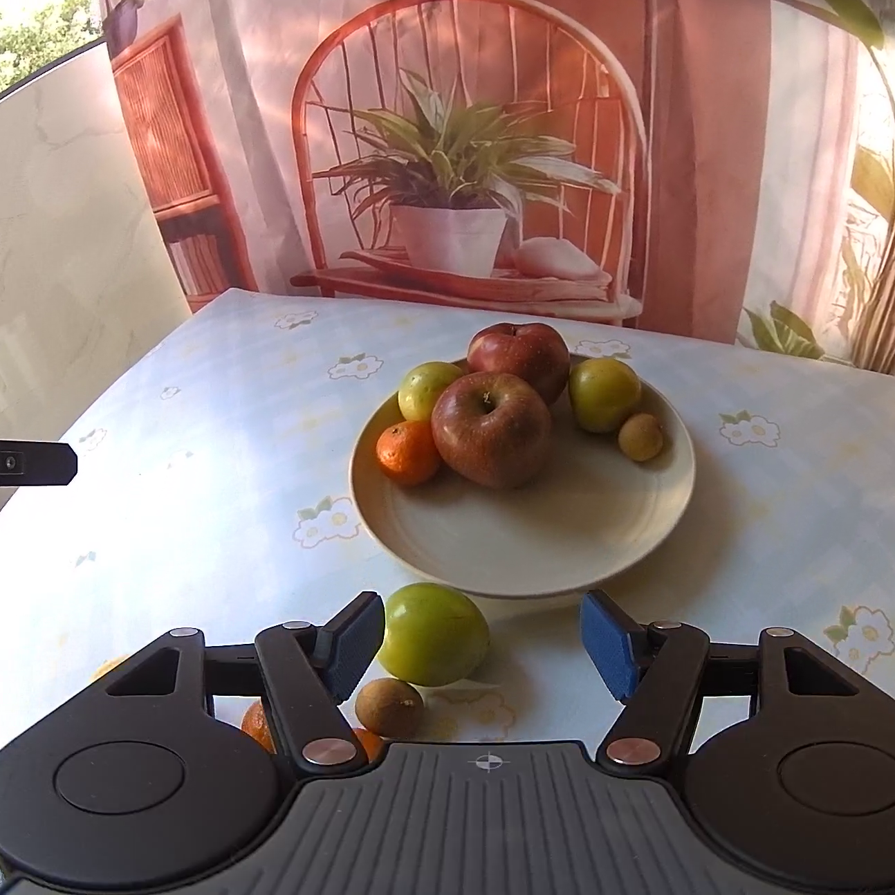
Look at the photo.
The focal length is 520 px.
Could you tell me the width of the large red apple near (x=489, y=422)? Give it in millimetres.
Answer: ~66 millimetres
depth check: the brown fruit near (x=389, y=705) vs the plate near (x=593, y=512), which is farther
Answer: the plate
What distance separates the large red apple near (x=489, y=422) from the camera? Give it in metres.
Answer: ~0.261 metres
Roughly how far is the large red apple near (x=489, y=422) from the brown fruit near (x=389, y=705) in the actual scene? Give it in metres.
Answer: ~0.144 metres
